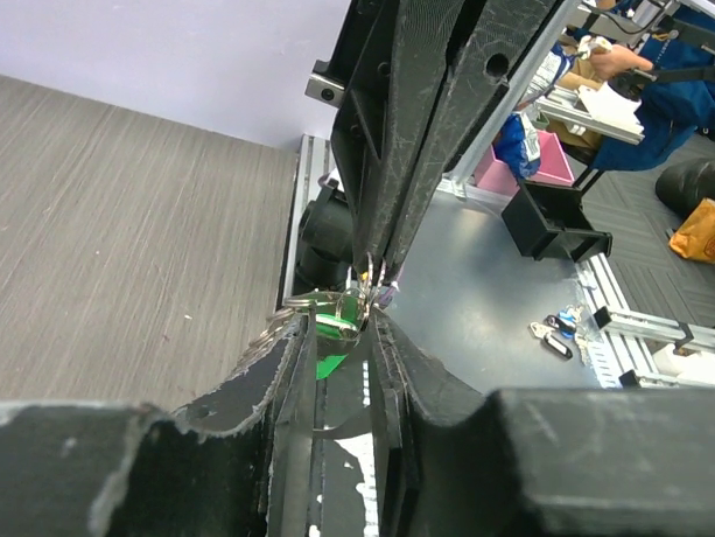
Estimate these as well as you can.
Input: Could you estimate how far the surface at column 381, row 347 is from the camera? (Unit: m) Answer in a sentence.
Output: Looking through the camera, the surface at column 381, row 347 is about 0.108m away.
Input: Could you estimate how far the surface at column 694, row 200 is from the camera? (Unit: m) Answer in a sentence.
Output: From where the picture was taken, the surface at column 694, row 200 is about 2.800m away.
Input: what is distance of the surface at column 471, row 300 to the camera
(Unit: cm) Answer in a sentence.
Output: In camera coordinates, the surface at column 471, row 300 has a depth of 67.7cm.
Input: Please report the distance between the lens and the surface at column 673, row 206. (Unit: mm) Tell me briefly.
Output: The surface at column 673, row 206 sits 2959mm from the camera.
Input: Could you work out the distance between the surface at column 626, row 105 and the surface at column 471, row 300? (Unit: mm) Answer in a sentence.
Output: The estimated distance from the surface at column 471, row 300 to the surface at column 626, row 105 is 945mm.
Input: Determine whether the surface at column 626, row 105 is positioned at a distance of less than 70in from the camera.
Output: Yes.
